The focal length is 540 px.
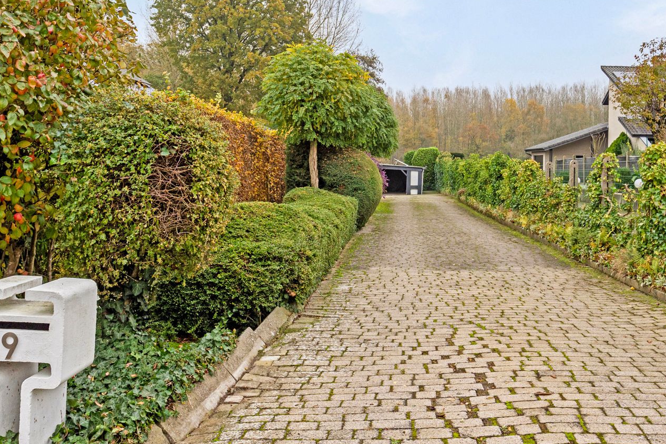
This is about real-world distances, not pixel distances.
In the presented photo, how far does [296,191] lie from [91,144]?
9.19 metres

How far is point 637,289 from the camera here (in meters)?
7.69

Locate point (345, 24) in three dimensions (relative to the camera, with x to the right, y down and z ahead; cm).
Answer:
(77, -1146, 3046)

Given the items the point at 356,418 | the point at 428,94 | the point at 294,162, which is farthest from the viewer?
the point at 428,94

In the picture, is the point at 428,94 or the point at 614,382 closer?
the point at 614,382

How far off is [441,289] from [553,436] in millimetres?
4636

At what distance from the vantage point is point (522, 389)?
4174mm

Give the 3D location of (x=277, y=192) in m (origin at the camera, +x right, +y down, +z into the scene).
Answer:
(-1.45, -0.87, 14.97)

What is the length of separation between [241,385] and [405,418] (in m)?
1.42

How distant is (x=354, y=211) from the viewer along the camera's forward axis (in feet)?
44.4

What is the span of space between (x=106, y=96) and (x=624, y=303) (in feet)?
21.3

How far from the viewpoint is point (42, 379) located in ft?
10.3

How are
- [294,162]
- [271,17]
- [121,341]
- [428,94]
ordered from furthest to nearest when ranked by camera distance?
[428,94], [271,17], [294,162], [121,341]

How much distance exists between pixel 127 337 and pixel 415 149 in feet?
162

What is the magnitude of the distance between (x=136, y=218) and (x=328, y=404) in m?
1.98

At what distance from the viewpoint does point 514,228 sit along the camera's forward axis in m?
16.1

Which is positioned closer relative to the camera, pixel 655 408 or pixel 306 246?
pixel 655 408

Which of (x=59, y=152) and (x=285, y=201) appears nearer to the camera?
(x=59, y=152)

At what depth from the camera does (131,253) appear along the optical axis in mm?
4351

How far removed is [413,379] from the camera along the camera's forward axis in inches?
178

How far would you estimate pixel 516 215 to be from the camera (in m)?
16.1

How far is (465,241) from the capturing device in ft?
44.2

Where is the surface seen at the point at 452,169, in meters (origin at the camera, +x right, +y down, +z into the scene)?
(7.43, -3.31, 32.84)
